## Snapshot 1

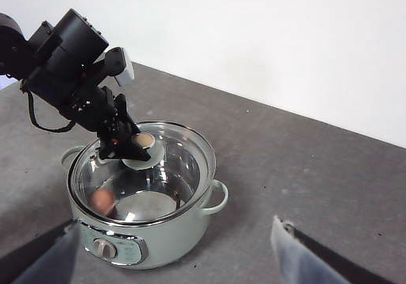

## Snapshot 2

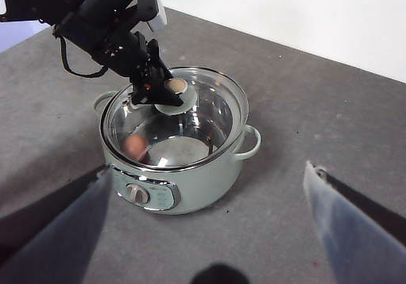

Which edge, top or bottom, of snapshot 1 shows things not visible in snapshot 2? top
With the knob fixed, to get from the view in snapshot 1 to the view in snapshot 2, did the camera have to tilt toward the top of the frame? no
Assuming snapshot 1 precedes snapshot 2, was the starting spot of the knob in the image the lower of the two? yes
